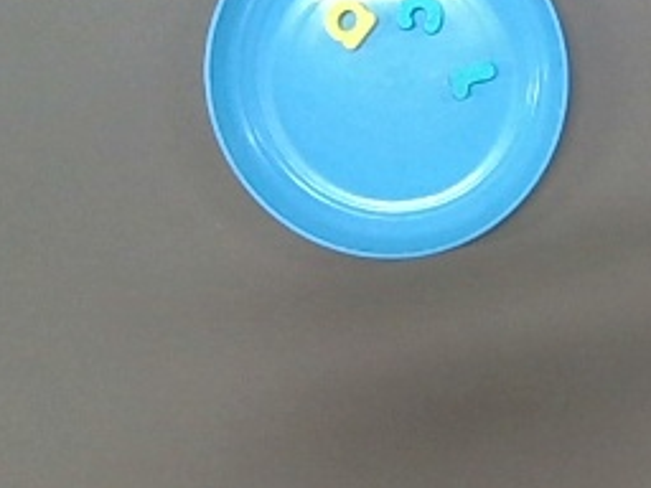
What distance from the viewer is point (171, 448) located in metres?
0.633

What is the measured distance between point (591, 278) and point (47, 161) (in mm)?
322

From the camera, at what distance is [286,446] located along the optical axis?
2.034ft

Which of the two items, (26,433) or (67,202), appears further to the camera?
(26,433)

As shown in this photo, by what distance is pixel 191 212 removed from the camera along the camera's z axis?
595 mm

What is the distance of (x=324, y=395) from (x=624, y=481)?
0.628 feet

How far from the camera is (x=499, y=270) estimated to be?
1.875ft

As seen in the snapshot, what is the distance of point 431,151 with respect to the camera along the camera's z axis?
554mm

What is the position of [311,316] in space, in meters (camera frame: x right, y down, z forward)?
(-0.006, 0.043, 0.598)

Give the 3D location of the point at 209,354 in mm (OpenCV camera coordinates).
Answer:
(-66, 66, 614)

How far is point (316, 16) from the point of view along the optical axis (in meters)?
0.549

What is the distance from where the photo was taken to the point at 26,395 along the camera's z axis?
64.1 cm

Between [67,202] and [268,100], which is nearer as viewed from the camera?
[268,100]

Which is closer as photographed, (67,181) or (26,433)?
(67,181)

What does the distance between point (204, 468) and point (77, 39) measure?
26.6cm

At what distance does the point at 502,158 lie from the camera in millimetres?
545

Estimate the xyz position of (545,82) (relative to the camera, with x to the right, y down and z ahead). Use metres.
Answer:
(0.120, -0.089, 0.527)

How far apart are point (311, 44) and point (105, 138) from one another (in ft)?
0.436

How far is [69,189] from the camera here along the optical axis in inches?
23.81

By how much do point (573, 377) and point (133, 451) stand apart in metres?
0.273

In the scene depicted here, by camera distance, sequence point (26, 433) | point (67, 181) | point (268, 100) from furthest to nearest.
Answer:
point (26, 433), point (67, 181), point (268, 100)

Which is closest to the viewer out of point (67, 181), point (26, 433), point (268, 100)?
point (268, 100)

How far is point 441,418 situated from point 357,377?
2.22 inches
